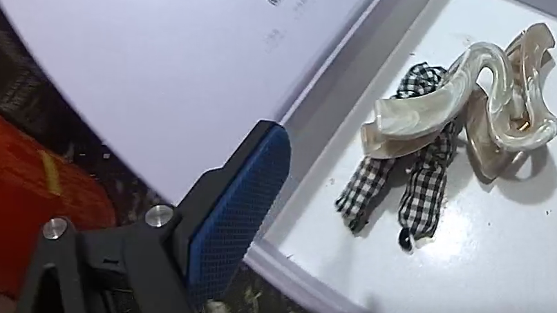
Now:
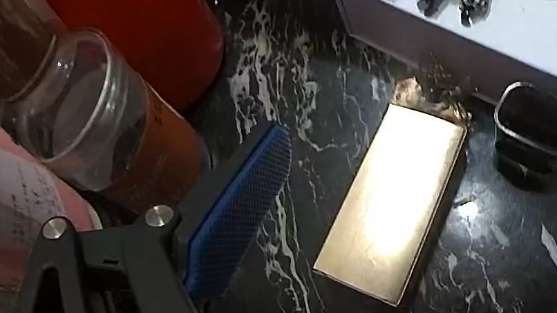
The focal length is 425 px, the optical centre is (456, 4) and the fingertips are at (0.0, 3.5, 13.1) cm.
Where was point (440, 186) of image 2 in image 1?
out of view
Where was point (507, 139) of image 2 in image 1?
out of view
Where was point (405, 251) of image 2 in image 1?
out of view
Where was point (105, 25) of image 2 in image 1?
out of view
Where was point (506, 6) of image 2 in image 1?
[464, 220]
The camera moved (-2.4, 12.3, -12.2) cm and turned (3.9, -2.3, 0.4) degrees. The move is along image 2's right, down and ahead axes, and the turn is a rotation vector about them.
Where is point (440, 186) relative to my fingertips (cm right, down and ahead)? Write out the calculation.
Match in image 1: out of view, so can't triangulate
Depth: about 19.5 cm
Right of the camera: about -0.8 cm
Down from the camera: about 8.9 cm
From the fingertips = (right, down, depth) - fingertips = (-0.8, 8.9, 19.5) - (0.0, 3.5, 13.1) = (-0.8, 5.4, 6.4) cm
Between the fingers? no
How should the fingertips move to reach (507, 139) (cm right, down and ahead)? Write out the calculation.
Match in image 1: out of view, so can't triangulate
Depth: about 21.0 cm
Right of the camera: about 2.6 cm
Down from the camera: about 7.0 cm
From the fingertips = (right, down, depth) - fingertips = (2.6, 7.0, 21.0) - (0.0, 3.5, 13.1) = (2.6, 3.5, 7.9) cm
Between the fingers? no
